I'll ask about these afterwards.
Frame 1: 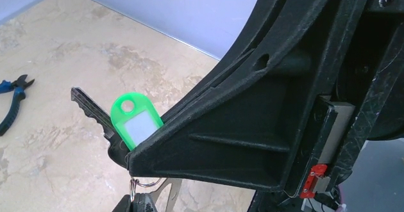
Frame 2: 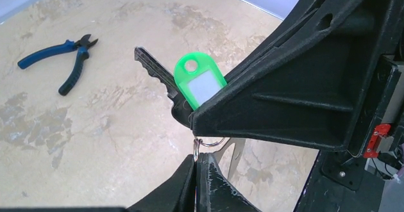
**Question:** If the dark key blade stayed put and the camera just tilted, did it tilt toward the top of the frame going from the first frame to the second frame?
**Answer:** No.

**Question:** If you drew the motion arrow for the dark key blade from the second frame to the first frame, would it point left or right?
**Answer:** Left.

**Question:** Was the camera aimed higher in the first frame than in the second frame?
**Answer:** Yes.

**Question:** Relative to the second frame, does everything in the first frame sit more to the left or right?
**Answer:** Left.

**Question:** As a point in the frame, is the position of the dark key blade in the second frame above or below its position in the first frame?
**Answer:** Above.

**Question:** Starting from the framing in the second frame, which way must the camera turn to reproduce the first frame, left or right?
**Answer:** Right.

